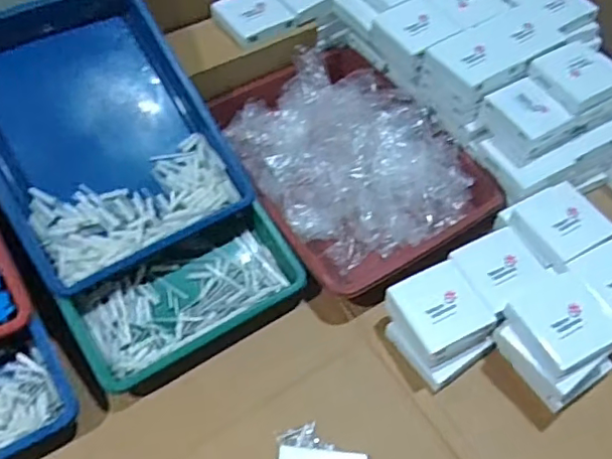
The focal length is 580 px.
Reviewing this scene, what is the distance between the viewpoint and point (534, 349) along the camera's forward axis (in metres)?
0.565

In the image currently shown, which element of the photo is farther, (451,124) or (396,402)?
(451,124)

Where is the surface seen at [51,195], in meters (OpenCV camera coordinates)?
(-0.277, -0.037, 0.653)

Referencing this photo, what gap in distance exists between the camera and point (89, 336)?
0.617 metres

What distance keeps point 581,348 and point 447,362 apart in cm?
13.2

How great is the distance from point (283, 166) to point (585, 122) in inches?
14.84

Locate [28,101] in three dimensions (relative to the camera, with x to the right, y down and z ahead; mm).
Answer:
(-309, -143, 668)

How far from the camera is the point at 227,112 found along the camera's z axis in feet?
2.625

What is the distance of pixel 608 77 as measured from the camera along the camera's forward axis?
682 millimetres

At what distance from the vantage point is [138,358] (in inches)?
24.27

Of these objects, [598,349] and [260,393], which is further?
[260,393]

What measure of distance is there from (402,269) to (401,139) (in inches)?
6.49

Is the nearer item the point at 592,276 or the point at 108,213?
the point at 592,276

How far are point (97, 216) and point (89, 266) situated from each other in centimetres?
6.1

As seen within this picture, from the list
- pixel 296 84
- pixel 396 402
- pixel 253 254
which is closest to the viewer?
pixel 396 402

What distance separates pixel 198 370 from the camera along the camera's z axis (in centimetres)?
63.6

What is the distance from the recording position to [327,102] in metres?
0.804

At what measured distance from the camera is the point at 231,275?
2.201 feet

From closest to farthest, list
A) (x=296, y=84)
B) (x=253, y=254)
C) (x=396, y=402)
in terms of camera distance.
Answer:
1. (x=396, y=402)
2. (x=253, y=254)
3. (x=296, y=84)

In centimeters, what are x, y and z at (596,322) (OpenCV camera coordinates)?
(28.9, 9.3, 56.1)

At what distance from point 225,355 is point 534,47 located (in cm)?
52.5

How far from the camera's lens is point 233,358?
0.647m

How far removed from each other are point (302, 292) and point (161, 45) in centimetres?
33.5
